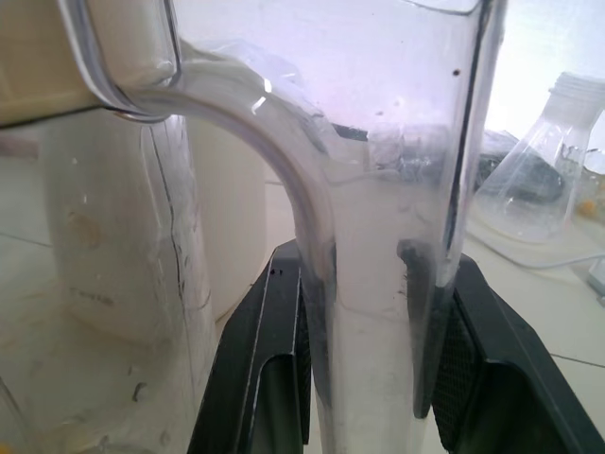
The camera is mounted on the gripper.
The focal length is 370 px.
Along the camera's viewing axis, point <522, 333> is 6.4 cm out.
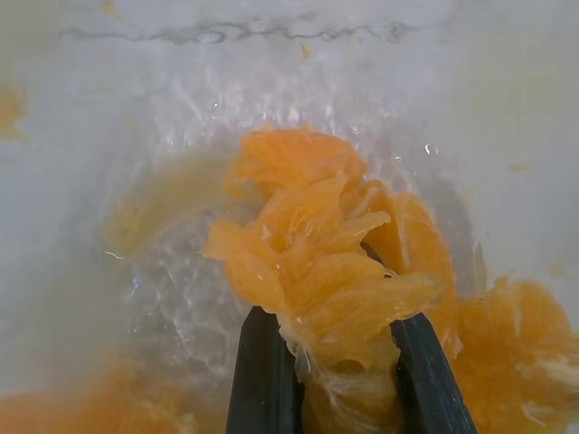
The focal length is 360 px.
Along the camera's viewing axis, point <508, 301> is 8.8 cm out.
